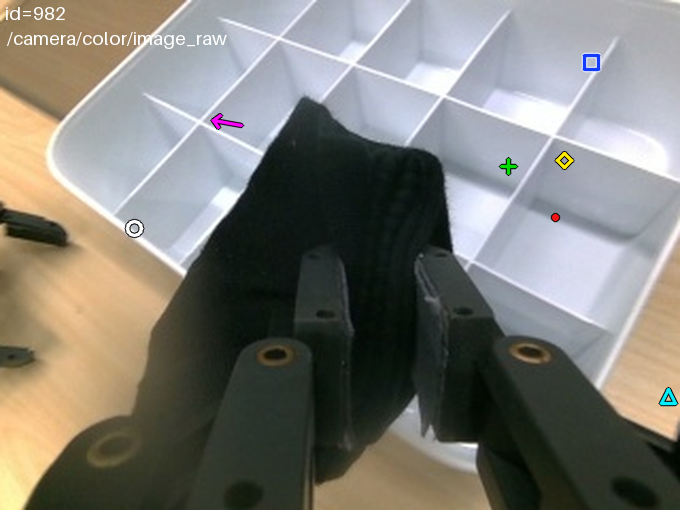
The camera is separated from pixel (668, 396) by 21.8cm.
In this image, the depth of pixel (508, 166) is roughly 25.8cm.
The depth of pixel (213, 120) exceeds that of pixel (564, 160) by 5.7cm.
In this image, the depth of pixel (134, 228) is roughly 27.4cm.
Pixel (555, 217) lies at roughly 26.3cm from the camera.
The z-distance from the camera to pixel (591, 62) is 26.5cm.
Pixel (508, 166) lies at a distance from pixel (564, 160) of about 3.3cm.
